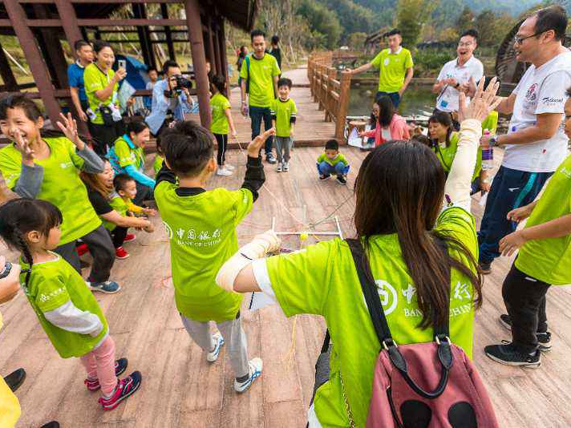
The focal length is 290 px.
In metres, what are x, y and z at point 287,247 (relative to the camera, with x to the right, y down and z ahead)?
(0.02, 0.39, 3.43)

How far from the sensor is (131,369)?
213 centimetres

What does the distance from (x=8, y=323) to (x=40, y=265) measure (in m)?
1.73

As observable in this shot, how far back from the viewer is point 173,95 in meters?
5.20

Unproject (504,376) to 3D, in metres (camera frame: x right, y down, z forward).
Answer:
(1.54, 1.14, 2.10)

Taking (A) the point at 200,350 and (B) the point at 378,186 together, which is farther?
(A) the point at 200,350

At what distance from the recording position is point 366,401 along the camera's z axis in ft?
2.96

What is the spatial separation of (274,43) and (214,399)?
30.4 feet

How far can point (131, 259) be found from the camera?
3321mm

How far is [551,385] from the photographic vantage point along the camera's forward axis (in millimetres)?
2028

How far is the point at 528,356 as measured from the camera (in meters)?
2.12

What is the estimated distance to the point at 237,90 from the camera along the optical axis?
14.1 m

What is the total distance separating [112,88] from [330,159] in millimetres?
3455

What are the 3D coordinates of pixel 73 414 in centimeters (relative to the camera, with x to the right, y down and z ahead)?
(-138, 130, 185)

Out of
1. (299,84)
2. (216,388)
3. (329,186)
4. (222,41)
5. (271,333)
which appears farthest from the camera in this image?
(299,84)

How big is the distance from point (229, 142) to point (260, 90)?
163cm

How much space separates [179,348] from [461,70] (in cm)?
501

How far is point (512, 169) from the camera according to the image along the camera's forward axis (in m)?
2.65

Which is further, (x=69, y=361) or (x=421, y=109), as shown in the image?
(x=421, y=109)

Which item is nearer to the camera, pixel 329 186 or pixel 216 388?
pixel 216 388

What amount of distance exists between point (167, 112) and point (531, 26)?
510 centimetres

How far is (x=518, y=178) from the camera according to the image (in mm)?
2628

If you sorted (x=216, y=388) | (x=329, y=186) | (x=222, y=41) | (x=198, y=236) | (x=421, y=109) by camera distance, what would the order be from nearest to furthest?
1. (x=198, y=236)
2. (x=216, y=388)
3. (x=329, y=186)
4. (x=222, y=41)
5. (x=421, y=109)
